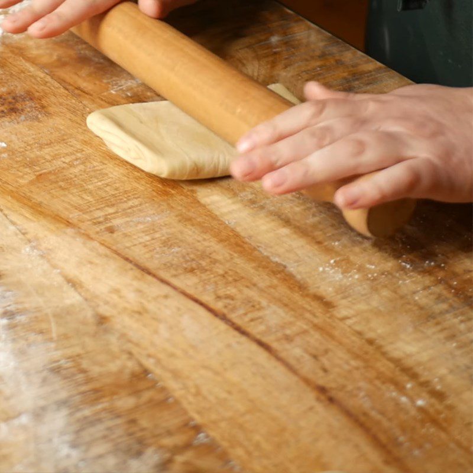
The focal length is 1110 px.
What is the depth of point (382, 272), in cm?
63.1
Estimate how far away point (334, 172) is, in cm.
61.2
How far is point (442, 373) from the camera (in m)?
0.576
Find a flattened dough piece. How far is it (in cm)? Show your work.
Position in the image: (167, 139)
Endpoints: (87, 125), (298, 101)
Size in pixels = √((298 - 87)² + (125 - 101)²) = 212 px
Actual size ≈ 13.5 cm
Depth = focal length · actual size / size in pixels = 1110 · 13.5 / 212 = 70.7 cm
